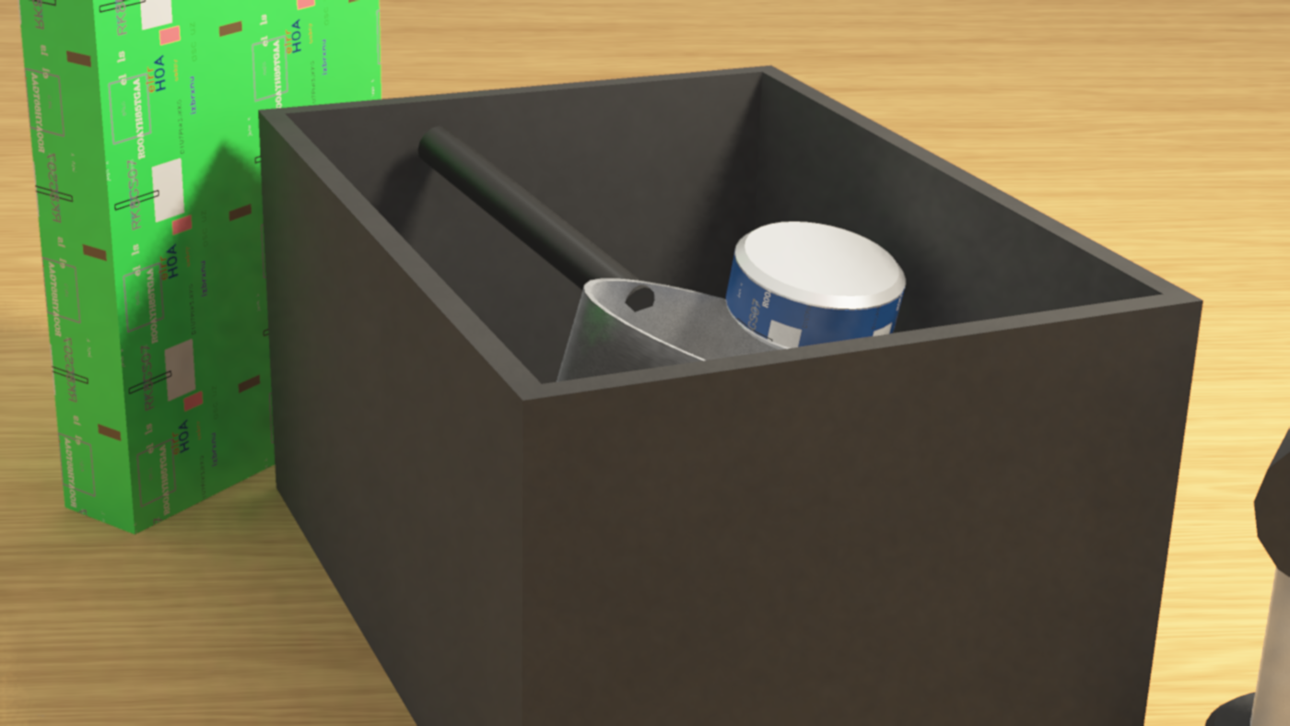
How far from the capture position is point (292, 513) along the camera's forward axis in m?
1.135

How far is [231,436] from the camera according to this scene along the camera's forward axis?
115.6cm

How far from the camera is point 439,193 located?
1128mm

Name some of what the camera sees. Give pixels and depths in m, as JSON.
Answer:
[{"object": "can", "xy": [813, 286], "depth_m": 0.989}]

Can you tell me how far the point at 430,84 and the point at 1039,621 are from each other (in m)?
1.201

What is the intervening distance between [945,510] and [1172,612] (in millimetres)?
272

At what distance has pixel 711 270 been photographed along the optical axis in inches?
47.85

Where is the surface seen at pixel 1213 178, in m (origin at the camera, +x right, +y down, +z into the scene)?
(0.481, -0.157, 1.753)

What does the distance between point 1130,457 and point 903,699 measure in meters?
0.140

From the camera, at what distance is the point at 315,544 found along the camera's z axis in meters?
1.092

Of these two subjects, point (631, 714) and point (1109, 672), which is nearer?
point (631, 714)

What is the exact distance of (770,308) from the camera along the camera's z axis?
3.251ft

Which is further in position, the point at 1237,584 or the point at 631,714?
the point at 1237,584

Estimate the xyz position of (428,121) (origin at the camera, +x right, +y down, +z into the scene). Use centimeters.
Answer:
(-11.6, -13.0, 111.0)

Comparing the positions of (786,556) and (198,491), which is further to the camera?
(198,491)

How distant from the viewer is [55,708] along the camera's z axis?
37.45 inches

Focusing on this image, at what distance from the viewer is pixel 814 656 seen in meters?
0.844

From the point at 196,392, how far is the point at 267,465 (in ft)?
0.268
